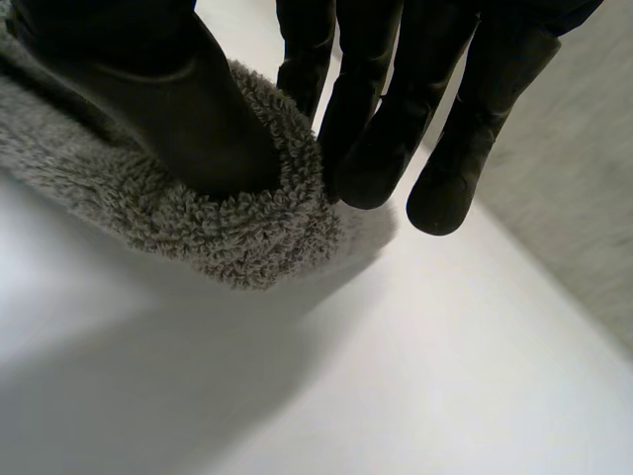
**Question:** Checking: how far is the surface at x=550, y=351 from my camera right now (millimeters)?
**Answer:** About 380 mm.

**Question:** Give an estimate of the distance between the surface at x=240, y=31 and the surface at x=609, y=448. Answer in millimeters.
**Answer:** About 619 mm apart.

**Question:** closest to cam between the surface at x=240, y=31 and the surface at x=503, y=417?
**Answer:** The surface at x=503, y=417, by the look of it.

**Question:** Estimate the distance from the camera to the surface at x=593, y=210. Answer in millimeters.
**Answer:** It's about 543 mm away.

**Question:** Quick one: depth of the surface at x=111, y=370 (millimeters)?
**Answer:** About 134 mm.

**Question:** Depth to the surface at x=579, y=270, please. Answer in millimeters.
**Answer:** 565 mm or so.

